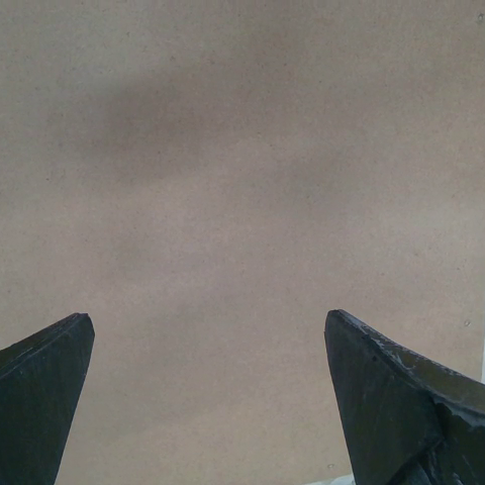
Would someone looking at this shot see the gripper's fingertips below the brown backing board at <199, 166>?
Yes.
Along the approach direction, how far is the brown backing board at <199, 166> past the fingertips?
Looks like 10.4 cm.
